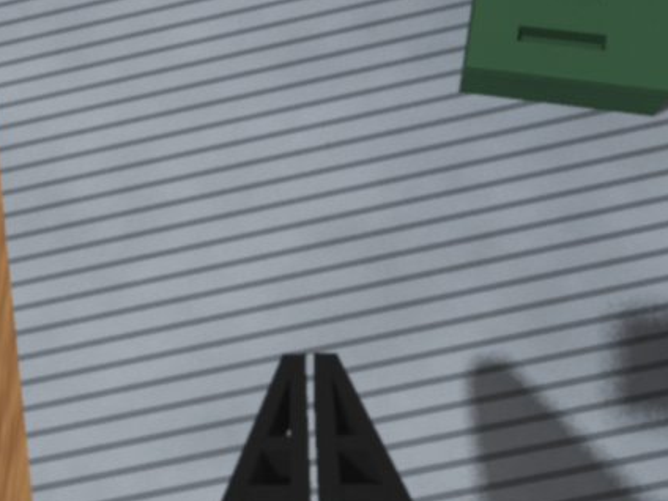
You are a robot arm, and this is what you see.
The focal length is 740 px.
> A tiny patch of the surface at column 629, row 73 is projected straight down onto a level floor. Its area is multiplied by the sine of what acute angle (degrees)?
90 deg
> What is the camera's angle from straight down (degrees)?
18 deg
